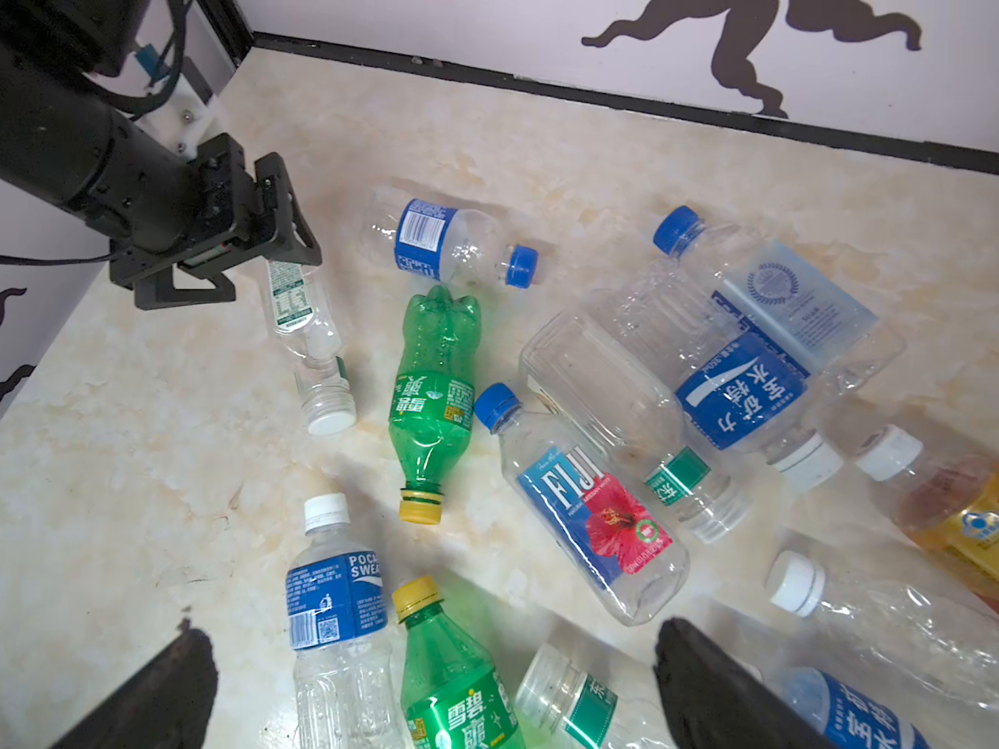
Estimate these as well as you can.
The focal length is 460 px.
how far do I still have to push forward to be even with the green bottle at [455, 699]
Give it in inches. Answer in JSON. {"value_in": 3.6}
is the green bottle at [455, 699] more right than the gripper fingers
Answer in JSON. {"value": true}
